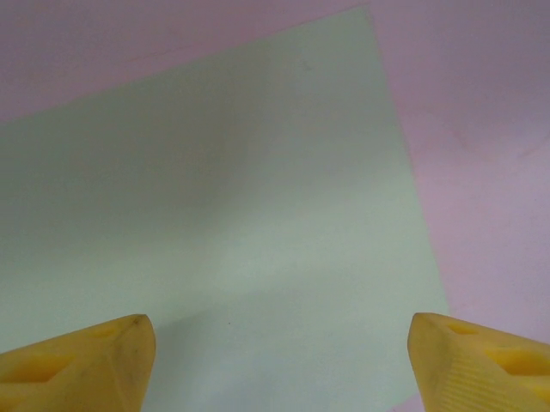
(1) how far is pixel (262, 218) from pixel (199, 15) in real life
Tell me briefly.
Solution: Estimated: 8.6 cm.
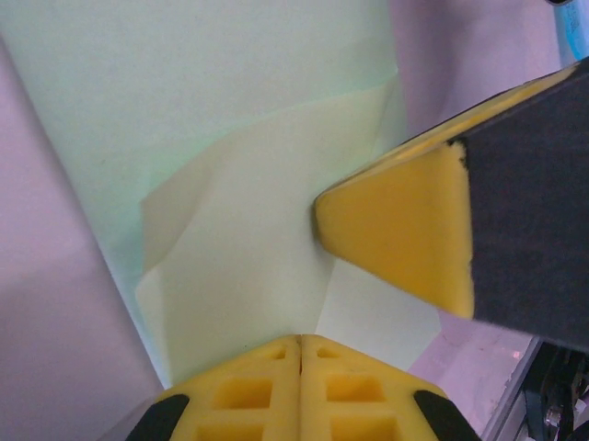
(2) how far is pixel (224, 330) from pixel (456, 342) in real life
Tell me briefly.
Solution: Estimated: 12.0 cm.
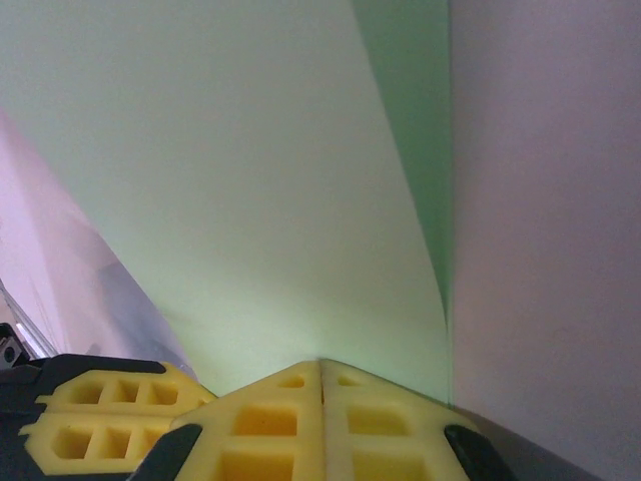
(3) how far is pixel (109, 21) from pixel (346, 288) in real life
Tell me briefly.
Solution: Estimated: 8.8 cm.
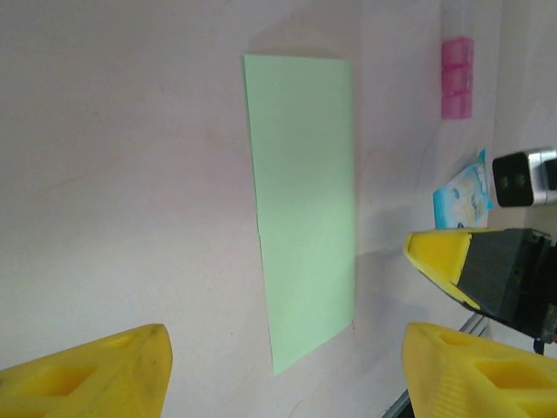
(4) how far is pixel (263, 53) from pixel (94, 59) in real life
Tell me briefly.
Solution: Estimated: 9.3 cm.
